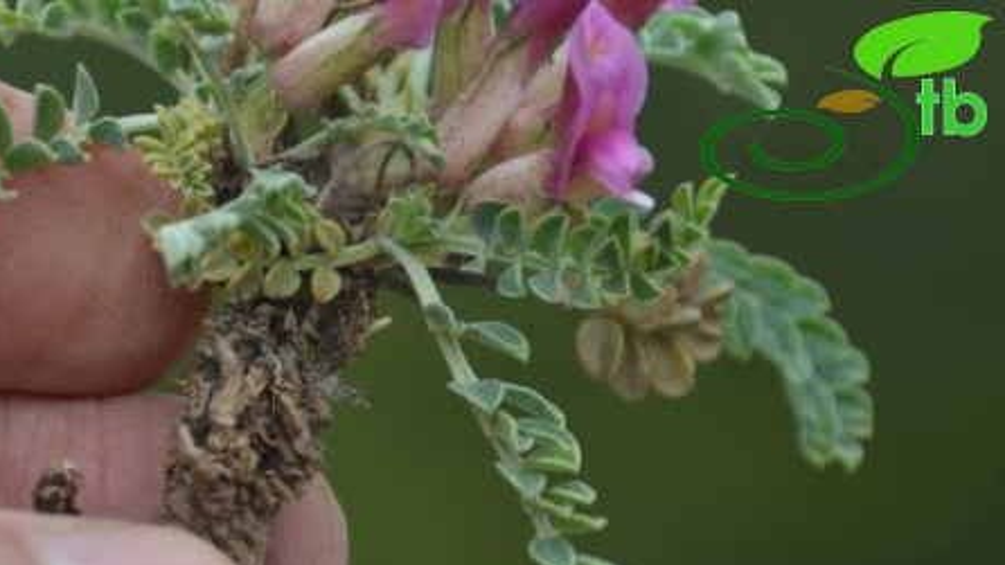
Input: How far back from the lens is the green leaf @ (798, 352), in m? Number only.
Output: 0.209
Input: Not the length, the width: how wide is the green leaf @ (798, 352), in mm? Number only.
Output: 7
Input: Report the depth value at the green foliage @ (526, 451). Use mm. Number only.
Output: 220
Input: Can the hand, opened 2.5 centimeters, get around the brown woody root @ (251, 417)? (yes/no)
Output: yes
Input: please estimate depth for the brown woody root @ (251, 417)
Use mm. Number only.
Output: 225
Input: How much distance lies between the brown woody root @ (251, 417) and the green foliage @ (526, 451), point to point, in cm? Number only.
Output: 1.9
